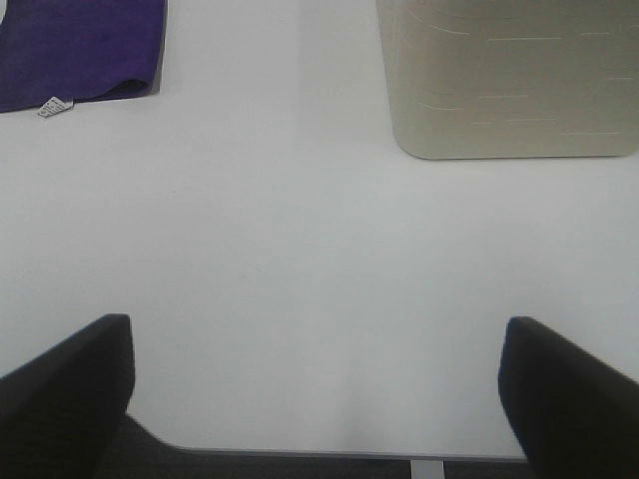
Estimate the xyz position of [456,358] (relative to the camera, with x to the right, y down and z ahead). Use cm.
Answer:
(9.0, 8.9, 32.9)

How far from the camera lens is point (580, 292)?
35.1 centimetres

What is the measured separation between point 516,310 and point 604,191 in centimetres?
13.3

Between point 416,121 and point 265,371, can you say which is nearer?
point 265,371

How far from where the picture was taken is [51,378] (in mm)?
85

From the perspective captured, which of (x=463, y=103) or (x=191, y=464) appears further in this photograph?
(x=463, y=103)

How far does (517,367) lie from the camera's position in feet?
0.374

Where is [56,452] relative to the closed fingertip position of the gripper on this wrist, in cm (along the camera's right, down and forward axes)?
(-4.5, 0.8, -3.5)

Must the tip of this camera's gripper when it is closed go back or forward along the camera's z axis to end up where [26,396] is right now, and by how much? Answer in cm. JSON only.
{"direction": "back", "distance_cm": 4.1}

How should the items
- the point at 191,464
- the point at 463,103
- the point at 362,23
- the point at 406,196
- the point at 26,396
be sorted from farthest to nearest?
the point at 362,23 → the point at 406,196 → the point at 463,103 → the point at 191,464 → the point at 26,396

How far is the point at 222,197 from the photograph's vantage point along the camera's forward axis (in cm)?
40.6

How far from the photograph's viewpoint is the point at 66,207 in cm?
40.5

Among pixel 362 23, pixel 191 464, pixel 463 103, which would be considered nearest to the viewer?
pixel 191 464

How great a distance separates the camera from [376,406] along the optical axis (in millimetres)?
314

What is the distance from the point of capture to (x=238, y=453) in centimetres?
30.3

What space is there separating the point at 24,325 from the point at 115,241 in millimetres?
82

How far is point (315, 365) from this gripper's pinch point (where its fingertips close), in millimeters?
218

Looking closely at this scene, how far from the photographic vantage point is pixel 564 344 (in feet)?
0.340

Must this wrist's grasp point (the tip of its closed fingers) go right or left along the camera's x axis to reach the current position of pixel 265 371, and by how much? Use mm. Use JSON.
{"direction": "left", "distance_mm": 36}

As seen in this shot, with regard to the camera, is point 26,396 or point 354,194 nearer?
point 26,396

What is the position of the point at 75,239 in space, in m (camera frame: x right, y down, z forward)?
(-0.189, 0.013, 0.389)

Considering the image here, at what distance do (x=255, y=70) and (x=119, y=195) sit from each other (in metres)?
0.178

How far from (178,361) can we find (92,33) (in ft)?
1.200

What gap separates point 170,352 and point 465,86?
27.0 cm

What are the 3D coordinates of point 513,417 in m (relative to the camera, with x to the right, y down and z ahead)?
(0.045, 0.045, 0.116)

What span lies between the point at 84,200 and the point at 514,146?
0.348 meters

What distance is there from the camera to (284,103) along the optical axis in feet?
1.511
